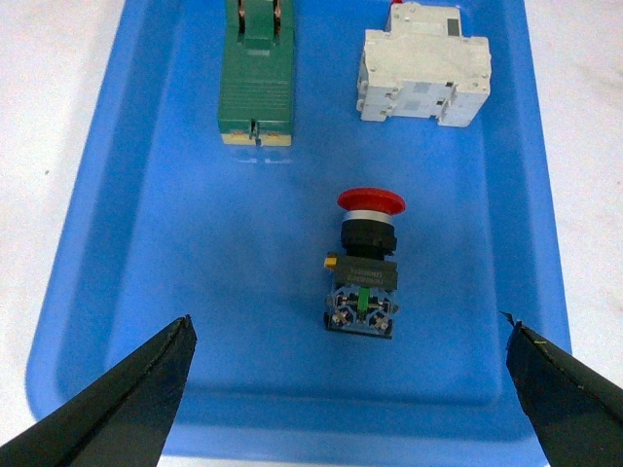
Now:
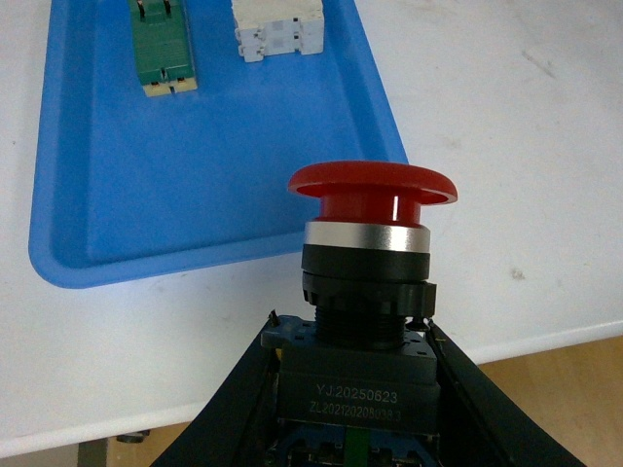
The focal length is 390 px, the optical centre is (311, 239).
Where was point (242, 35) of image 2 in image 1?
[370, 91]
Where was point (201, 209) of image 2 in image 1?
[264, 332]
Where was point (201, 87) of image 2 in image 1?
[297, 142]
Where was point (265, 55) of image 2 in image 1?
[389, 116]
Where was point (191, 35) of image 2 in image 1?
[296, 63]
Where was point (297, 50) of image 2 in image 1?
[433, 116]
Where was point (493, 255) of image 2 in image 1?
out of view
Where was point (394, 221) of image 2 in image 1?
moved
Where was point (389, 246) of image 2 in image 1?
moved
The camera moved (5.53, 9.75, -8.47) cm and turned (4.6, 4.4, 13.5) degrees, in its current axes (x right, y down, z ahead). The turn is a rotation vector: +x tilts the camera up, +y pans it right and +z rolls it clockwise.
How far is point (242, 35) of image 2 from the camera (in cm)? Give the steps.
Same point in image 1: (370, 91)
Lens distortion: small
Without the rotation = (370, 91) rotated by (-4.6, -4.4, -13.5) degrees = (307, 120)
Disparity in y = 120 - 35 = 85 px
Pixels from centre = 120 - 239 = -119 px
Depth = (focal length * move down - pixels from centre * move ahead) / disparity = (390 * 9.75 - (-119) * (-8.47)) / 85 = (3802.5 - 1007.93) / 85 = 2794.57 / 85 = 32.9 cm
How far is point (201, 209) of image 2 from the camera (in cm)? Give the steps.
Same point in image 1: (264, 332)
Lens distortion: small
Without the rotation = (264, 332) rotated by (-4.6, -4.4, -13.5) degrees = (260, 379)
Disparity in y = 379 - 209 = 170 px
Pixels from centre = 379 - 239 = 140 px
Depth = (focal length * move down - pixels from centre * move ahead) / disparity = (390 * 9.75 - 140 * (-8.47)) / 170 = (3802.5 - (-1185.8)) / 170 = 4988.3 / 170 = 29.3 cm
